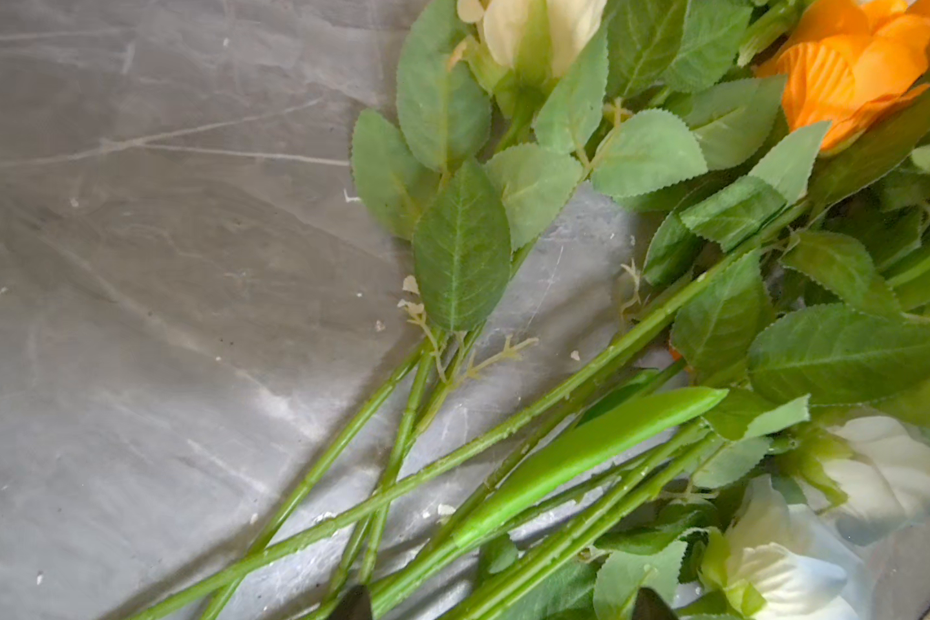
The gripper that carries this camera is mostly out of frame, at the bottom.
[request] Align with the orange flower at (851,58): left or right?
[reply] Right
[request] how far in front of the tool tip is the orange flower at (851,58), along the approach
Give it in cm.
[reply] About 14.4 cm
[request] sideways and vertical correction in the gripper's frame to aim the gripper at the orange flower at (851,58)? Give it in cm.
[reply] 14.3 cm to the right / 11.3 cm up
